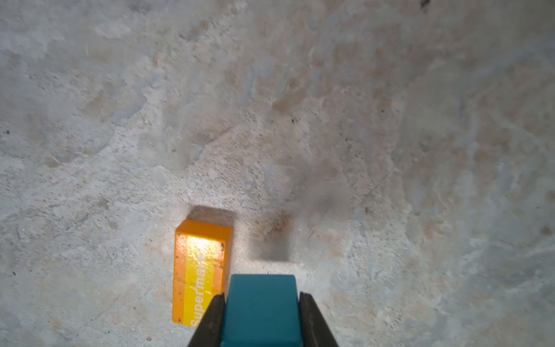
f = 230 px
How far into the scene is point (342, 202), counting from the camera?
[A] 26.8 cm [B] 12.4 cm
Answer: B
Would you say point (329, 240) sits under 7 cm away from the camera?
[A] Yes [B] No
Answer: B
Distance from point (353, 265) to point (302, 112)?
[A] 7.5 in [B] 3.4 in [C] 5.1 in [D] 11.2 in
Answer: B
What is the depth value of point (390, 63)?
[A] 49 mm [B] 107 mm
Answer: B
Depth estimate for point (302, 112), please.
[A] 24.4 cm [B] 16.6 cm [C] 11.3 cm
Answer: C
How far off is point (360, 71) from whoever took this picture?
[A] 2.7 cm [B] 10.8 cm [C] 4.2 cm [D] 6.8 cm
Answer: B
